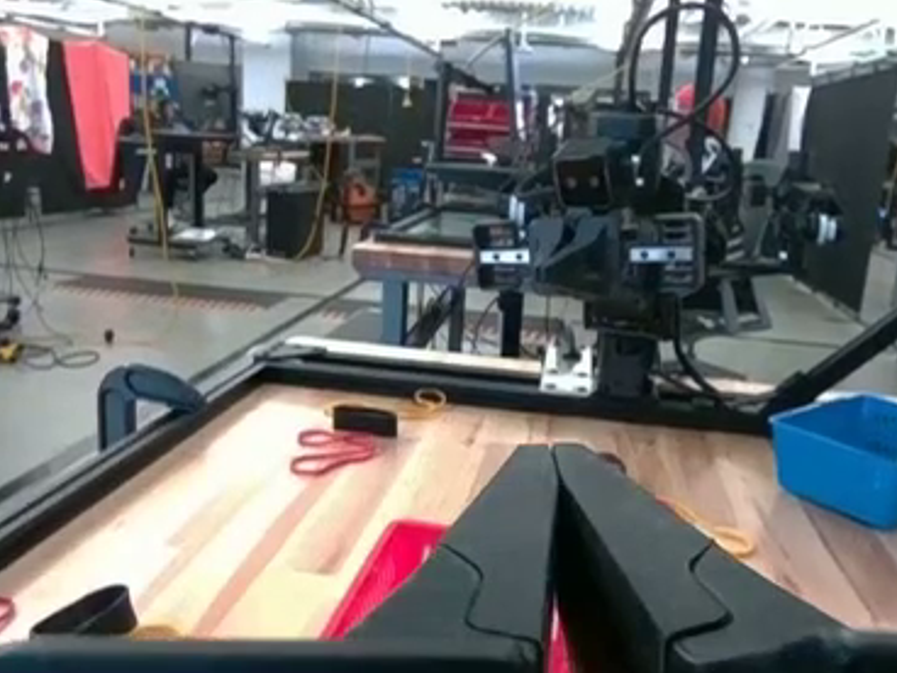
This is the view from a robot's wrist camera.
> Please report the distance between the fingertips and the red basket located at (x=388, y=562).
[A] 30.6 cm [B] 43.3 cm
A
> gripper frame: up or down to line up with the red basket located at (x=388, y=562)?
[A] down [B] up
A
